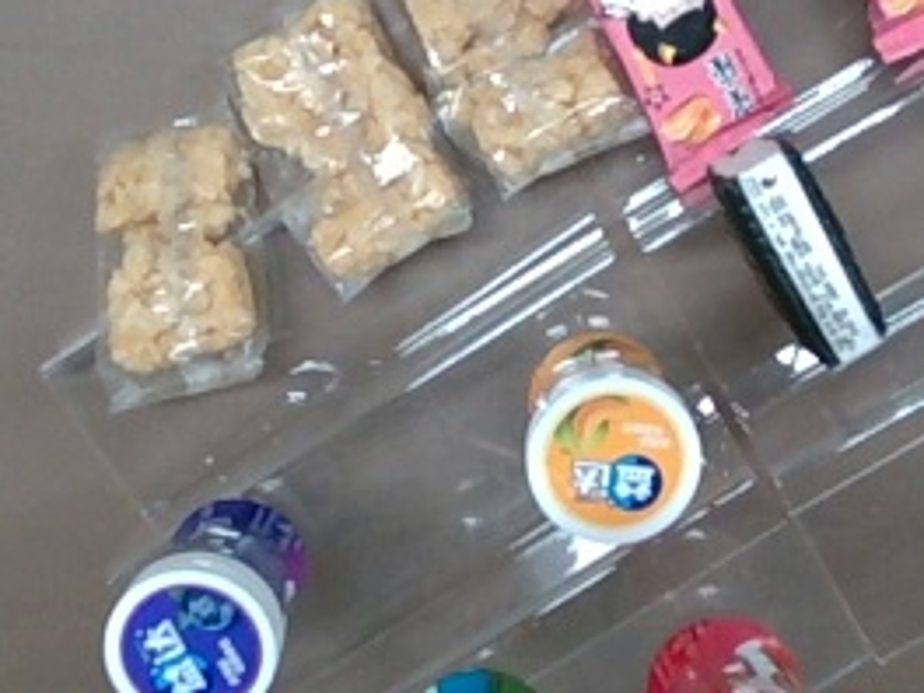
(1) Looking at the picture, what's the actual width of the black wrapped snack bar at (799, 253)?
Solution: About 3.1 cm
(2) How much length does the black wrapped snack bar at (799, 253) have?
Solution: About 7.9 cm
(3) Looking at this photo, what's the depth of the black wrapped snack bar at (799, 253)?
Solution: About 44.0 cm
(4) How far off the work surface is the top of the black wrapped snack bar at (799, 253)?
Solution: About 14.2 cm
